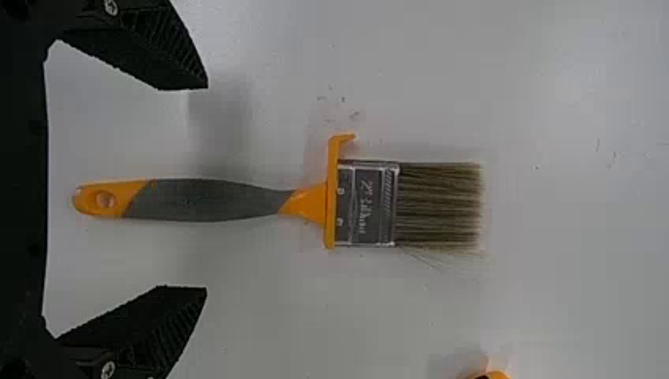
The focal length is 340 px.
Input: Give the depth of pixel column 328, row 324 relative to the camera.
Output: 8.3 in.
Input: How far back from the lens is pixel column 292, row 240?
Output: 8.1 in.
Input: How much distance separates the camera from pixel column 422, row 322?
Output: 8.5 in.
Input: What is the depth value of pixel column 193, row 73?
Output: 7.3 in.
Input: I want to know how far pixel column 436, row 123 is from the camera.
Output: 8.0 in.
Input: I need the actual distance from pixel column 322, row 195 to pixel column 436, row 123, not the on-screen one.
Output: 3.2 in.
